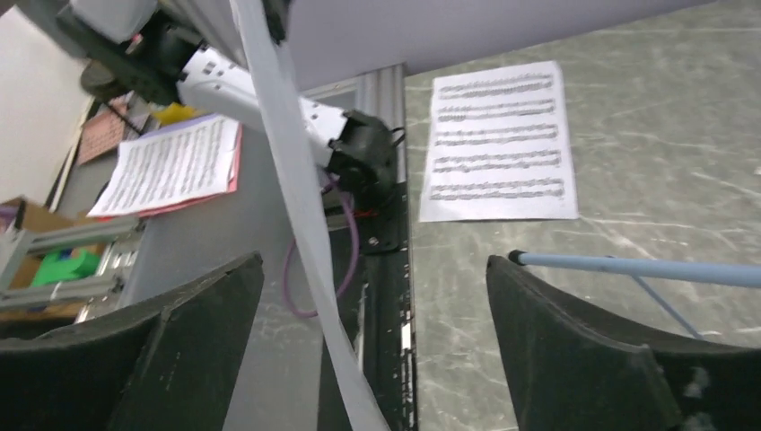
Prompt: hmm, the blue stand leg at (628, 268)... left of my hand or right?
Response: Right.

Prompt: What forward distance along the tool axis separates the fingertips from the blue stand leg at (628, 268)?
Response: 8.7cm.

